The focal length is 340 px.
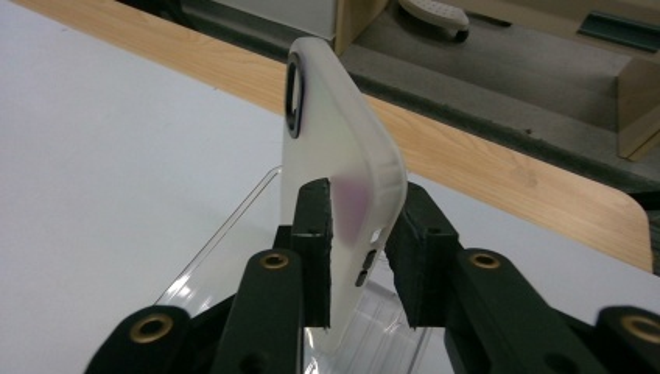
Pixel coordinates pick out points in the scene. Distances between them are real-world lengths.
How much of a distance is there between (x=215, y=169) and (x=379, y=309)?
0.528 feet

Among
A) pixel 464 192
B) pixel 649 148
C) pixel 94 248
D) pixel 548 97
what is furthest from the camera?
pixel 548 97

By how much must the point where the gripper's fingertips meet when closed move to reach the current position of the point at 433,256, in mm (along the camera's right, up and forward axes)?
(13, -8, -43)

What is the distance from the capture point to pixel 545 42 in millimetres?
1684

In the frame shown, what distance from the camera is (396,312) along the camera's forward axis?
20.4cm

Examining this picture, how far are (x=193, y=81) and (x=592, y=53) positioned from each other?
2.008 meters

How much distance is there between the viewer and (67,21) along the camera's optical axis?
0.424 m

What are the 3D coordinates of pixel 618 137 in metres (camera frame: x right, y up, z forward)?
(1.104, 0.184, 1.279)

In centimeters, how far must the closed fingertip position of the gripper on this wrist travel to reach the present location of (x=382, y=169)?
4.6

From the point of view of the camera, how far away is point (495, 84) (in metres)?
1.433

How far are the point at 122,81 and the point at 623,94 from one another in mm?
1793

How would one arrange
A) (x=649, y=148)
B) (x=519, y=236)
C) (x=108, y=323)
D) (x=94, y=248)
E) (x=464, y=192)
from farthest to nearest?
(x=649, y=148) → (x=464, y=192) → (x=519, y=236) → (x=94, y=248) → (x=108, y=323)

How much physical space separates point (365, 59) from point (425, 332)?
1449mm

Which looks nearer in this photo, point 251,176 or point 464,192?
point 251,176

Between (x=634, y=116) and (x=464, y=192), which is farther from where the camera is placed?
(x=634, y=116)

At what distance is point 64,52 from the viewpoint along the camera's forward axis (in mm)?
350

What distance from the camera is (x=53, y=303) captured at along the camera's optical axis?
198mm

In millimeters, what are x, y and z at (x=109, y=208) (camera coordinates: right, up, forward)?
(-156, -16, 239)

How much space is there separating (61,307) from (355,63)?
56.94 inches

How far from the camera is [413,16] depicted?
1.754m

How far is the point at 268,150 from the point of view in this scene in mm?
281

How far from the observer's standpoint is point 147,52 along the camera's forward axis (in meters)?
0.392

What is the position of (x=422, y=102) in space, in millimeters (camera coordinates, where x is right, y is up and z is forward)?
(371, 334, 1343)

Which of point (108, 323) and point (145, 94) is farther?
point (145, 94)

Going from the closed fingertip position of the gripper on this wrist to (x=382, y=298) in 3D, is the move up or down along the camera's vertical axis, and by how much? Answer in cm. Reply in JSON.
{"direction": "down", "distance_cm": 6.3}

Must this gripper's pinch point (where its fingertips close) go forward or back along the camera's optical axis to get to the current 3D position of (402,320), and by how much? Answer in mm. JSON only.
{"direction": "forward", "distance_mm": 90}

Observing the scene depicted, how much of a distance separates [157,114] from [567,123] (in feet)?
4.898
